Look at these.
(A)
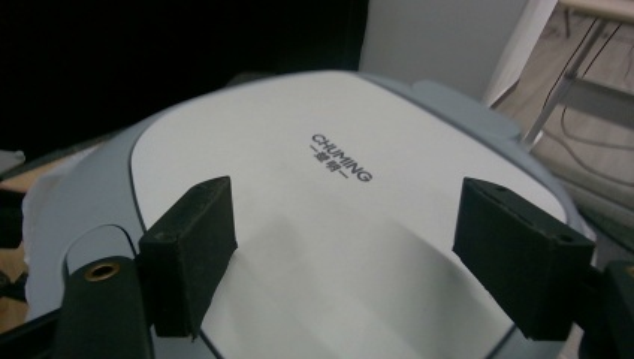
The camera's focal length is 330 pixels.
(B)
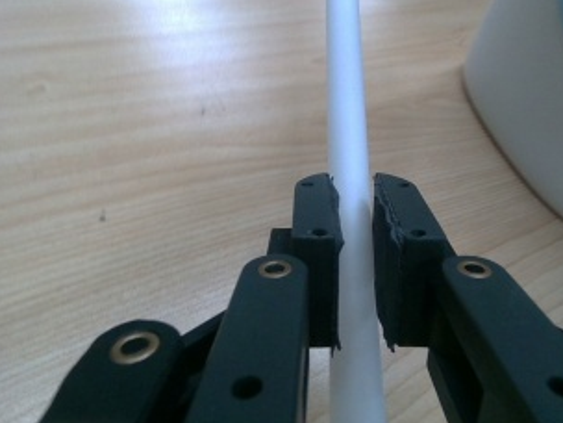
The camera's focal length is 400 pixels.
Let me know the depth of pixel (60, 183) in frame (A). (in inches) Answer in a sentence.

As far as I can tell, pixel (60, 183) in frame (A) is 5.3 inches from the camera.

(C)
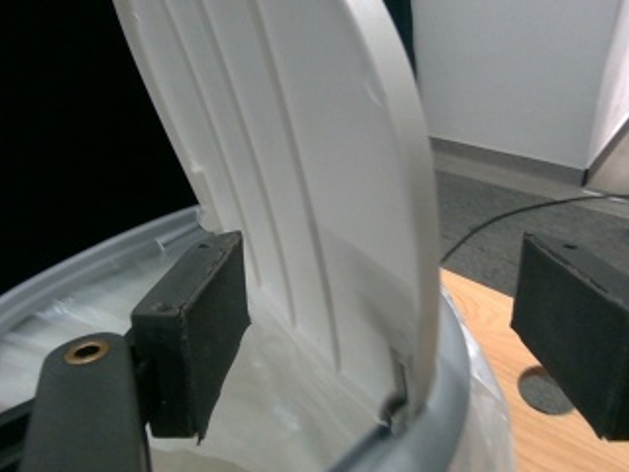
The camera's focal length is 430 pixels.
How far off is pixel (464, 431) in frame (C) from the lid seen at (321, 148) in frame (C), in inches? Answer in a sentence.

Measured in 3D, the distance from the lid seen at (321, 148) in frame (C) to pixel (464, 431) in frame (C) is 3.5 inches.

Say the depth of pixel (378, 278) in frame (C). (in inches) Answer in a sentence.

Pixel (378, 278) in frame (C) has a depth from the camera of 4.1 inches.

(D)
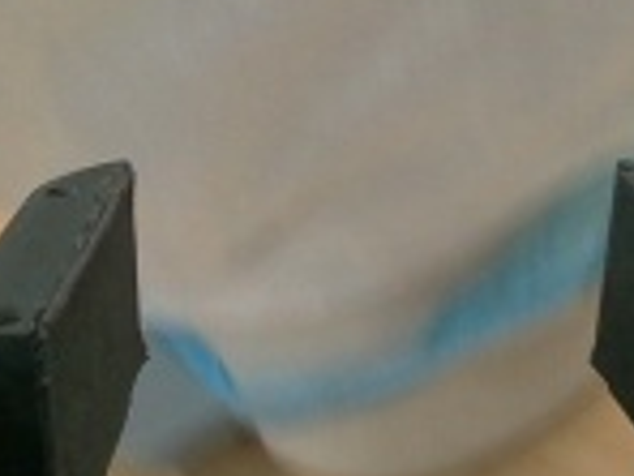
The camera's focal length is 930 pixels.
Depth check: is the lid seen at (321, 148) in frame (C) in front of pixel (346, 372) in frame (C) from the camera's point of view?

yes

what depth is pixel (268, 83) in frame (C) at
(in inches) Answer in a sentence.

Along the camera's viewing axis, pixel (268, 83) in frame (C) is 4.4 inches out.

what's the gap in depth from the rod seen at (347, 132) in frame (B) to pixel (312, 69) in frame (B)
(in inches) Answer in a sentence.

The difference in camera distance, pixel (312, 69) in frame (B) minus the rod seen at (347, 132) in frame (B), is 4.7 inches.

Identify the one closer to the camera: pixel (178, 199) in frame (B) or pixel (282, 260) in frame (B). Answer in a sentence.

For pixel (178, 199) in frame (B) versus pixel (282, 260) in frame (B), closer to the camera is pixel (282, 260) in frame (B).

